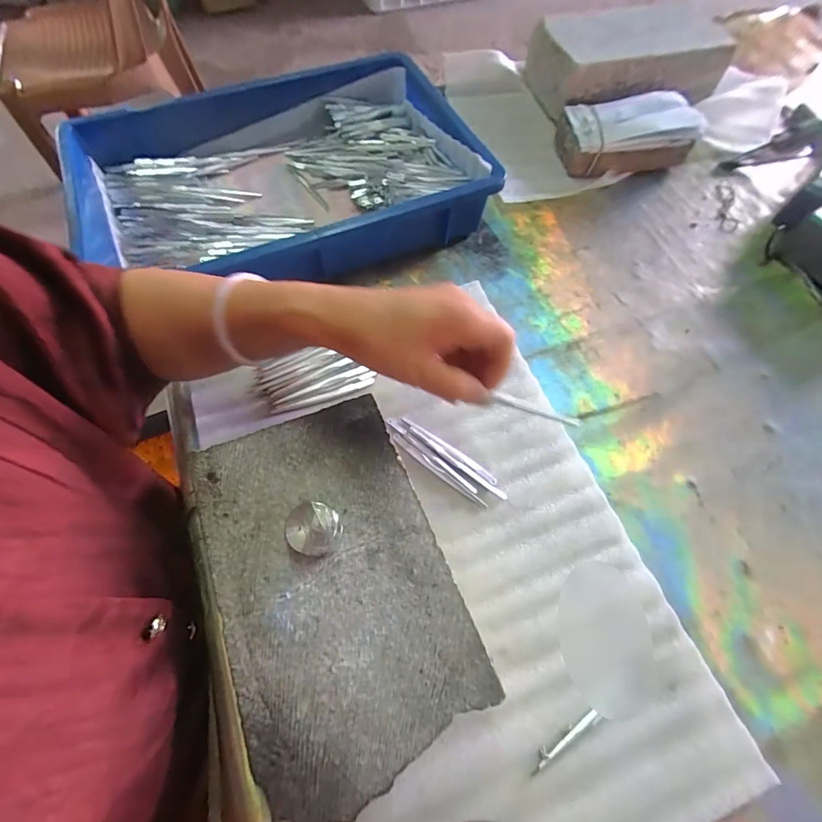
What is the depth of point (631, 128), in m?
0.491
